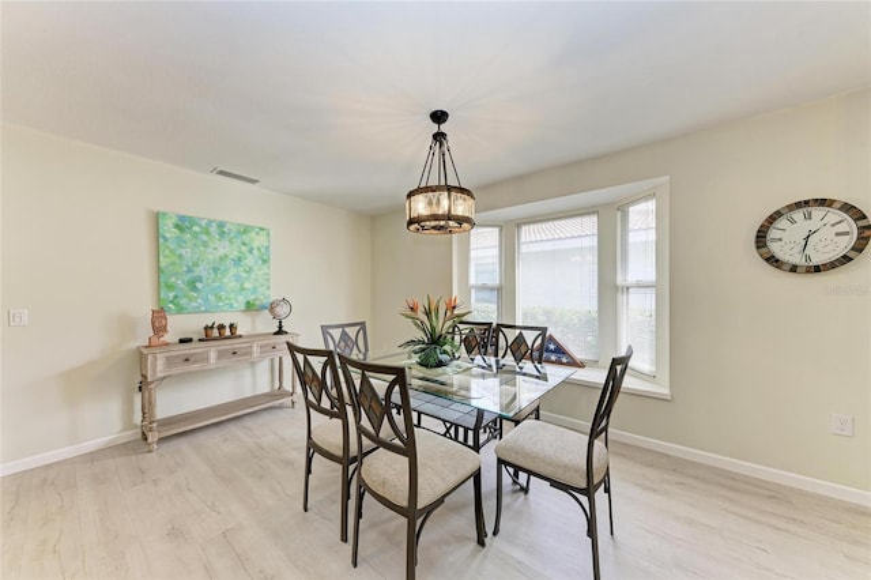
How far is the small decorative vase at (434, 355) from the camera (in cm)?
238.5
